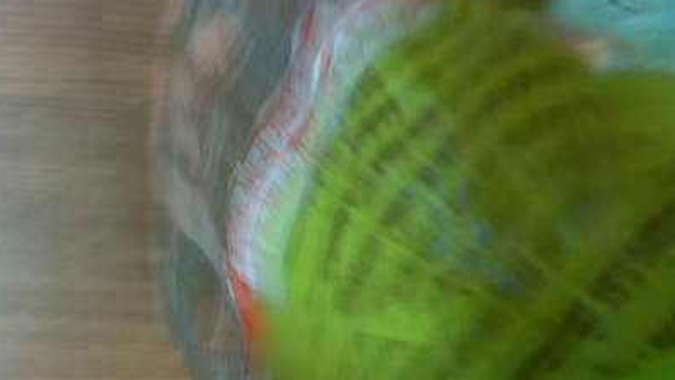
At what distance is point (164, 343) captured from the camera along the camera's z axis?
0.21 meters

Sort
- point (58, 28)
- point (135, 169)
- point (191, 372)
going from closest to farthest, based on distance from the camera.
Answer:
1. point (58, 28)
2. point (135, 169)
3. point (191, 372)

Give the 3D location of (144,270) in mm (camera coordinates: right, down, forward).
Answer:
(-71, 29, 195)

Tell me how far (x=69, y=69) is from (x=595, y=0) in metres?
0.17

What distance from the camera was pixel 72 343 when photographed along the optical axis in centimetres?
20.2

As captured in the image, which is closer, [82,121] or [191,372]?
[82,121]

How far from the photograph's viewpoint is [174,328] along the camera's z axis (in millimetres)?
208

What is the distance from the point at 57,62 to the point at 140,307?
94mm

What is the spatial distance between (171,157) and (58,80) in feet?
0.14

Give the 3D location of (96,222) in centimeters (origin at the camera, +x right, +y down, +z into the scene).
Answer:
(-8.4, 1.1, 18.3)

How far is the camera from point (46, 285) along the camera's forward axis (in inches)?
7.45

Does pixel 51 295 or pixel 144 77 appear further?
pixel 51 295

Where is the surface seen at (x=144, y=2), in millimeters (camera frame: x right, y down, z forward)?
(-57, -55, 159)

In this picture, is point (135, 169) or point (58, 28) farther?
point (135, 169)

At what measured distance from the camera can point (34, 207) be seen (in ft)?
0.58

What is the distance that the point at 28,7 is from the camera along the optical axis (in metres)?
0.15

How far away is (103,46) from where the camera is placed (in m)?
0.16

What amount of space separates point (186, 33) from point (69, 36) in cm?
3.5

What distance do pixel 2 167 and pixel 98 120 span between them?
36 millimetres

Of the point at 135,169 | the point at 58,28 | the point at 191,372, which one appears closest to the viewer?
the point at 58,28

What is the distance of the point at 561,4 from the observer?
191 millimetres

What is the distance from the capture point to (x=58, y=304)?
19.3 cm

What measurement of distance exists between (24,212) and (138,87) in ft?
0.20
